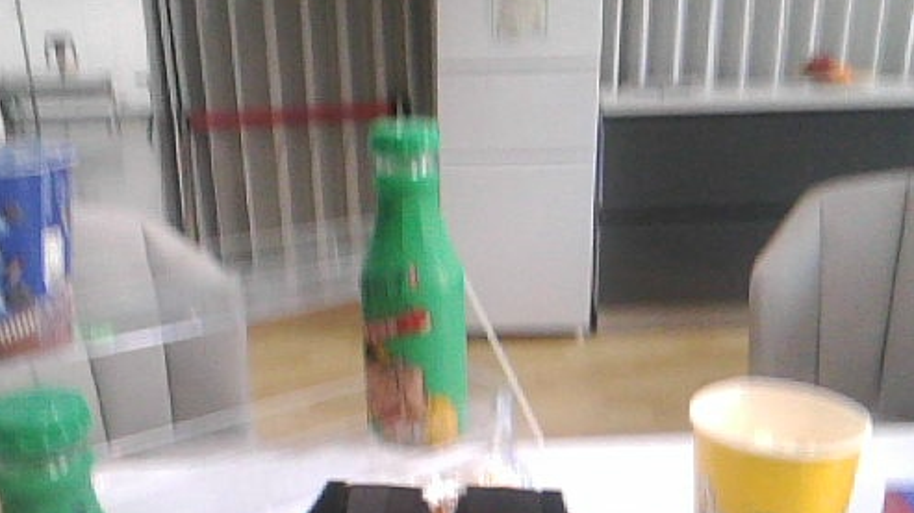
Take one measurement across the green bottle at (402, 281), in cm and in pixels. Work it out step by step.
True size ≈ 5.9 cm
Edges: (363, 283), (463, 278)
Apparent size = sqrt((463 - 363)^2 + (283 - 278)^2) = 100 px
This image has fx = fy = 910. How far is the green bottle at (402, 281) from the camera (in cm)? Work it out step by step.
Depth = focal length * true size / apparent size = 910 * 5.9 / 100 = 53.7 cm
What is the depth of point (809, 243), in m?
1.698
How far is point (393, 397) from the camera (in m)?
0.551
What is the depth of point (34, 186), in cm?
45.7
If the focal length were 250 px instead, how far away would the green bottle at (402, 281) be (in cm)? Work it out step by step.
Depth = focal length * true size / apparent size = 250 * 5.9 / 100 = 14.8 cm
